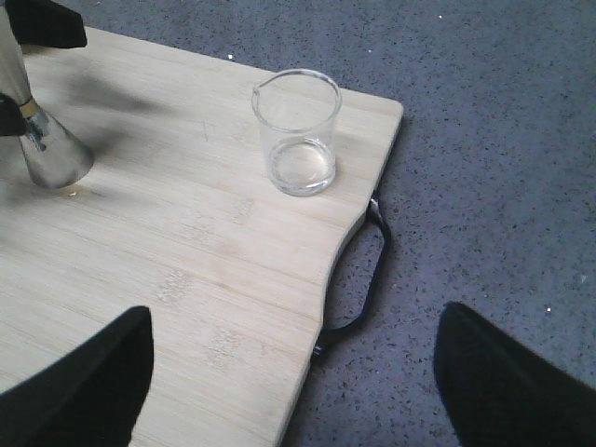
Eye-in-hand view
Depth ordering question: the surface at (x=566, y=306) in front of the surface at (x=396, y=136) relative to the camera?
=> yes
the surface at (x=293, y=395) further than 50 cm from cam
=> no
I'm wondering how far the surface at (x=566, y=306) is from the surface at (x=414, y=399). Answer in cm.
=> 10.3 cm
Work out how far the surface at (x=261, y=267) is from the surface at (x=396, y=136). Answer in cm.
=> 14.4 cm
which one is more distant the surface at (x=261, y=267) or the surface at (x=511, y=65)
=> the surface at (x=511, y=65)
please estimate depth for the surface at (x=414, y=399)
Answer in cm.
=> 23.0 cm
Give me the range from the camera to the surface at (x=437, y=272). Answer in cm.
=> 27.0 cm
